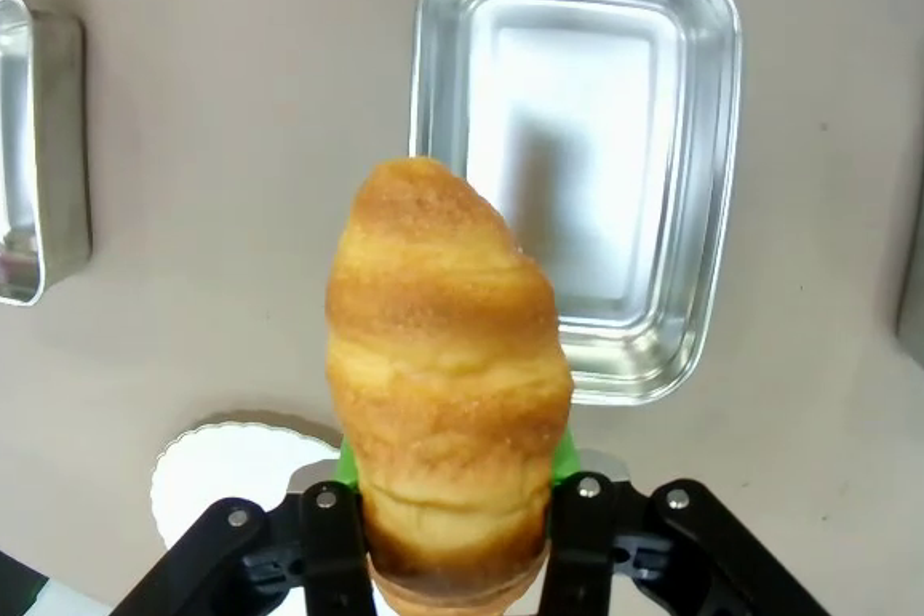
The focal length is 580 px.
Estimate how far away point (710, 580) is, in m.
0.089
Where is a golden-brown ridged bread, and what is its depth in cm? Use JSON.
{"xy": [450, 378], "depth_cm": 10.6}
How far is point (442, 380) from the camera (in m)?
0.106
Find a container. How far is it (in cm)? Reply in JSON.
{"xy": [577, 95], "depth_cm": 25.5}
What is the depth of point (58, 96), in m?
0.272
